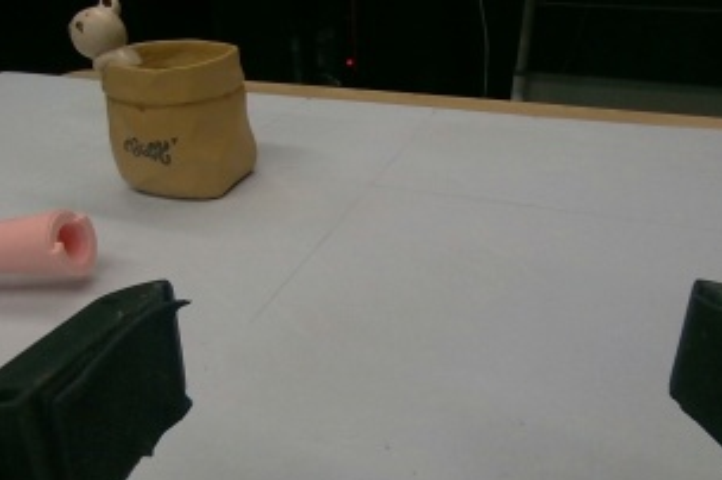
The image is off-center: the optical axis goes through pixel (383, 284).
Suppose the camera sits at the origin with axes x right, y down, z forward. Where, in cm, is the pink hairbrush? (-14.5, -1.8, 21.8)
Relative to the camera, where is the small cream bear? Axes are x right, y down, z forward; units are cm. (-14.8, -13.3, 26.5)
